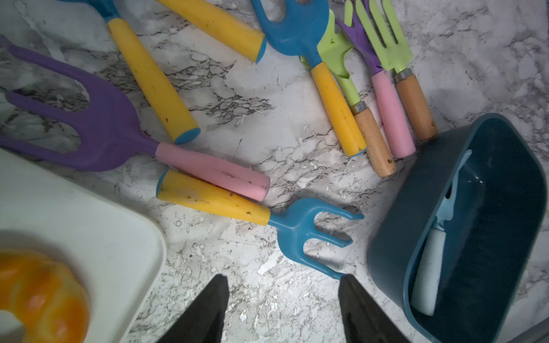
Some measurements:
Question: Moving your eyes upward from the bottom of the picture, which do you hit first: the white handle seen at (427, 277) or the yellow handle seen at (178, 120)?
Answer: the white handle

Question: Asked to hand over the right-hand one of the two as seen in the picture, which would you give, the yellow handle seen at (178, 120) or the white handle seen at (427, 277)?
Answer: the white handle

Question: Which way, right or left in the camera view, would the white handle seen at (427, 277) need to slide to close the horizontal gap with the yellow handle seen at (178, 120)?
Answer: left

